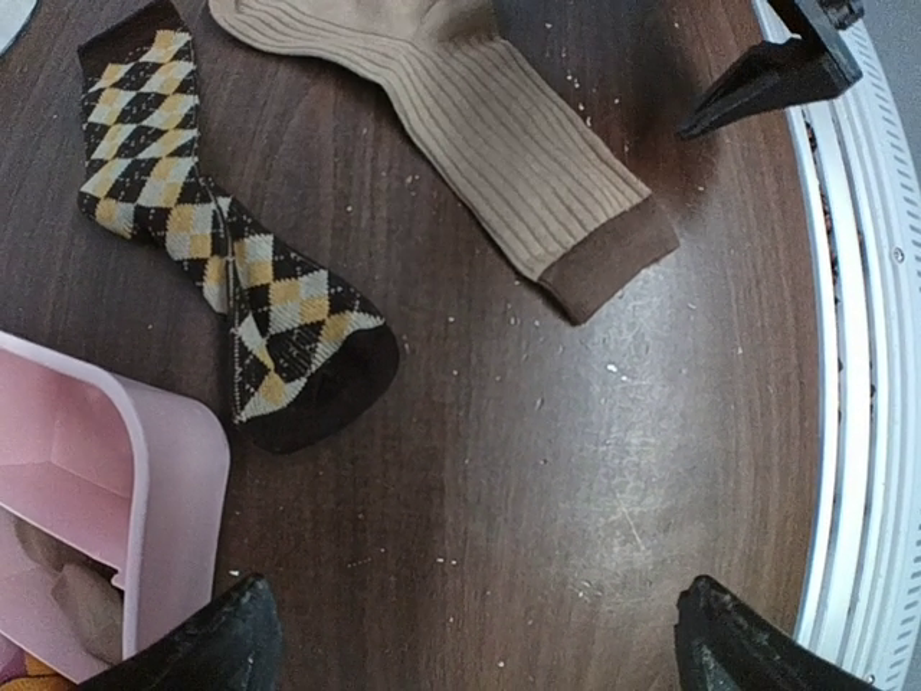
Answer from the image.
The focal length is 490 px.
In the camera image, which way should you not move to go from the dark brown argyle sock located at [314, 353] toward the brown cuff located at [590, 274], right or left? left
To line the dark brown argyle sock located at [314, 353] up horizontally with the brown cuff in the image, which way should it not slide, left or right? left
